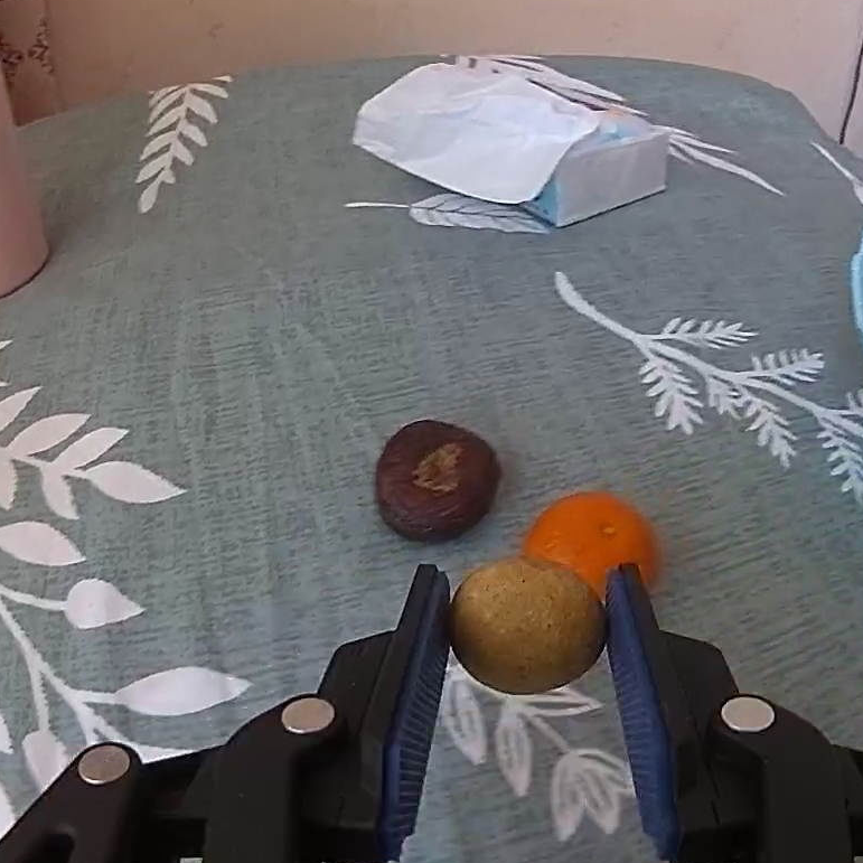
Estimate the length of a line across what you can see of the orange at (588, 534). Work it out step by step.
Physical size ≈ 3.8 cm
Edge pixels: (542, 510), (660, 571)
Size in the image = √((660 - 542)² + (571 - 510)²) = 133 px
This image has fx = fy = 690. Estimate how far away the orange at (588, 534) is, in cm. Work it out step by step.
Distance from the camera = focal length · physical size / size in the image = 690 · 3.8 / 133 = 19.7 cm
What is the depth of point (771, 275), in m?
0.35
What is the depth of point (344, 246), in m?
0.33
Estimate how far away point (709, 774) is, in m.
0.07
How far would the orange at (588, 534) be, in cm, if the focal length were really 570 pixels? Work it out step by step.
Distance from the camera = focal length · physical size / size in the image = 570 · 3.8 / 133 = 16.3 cm
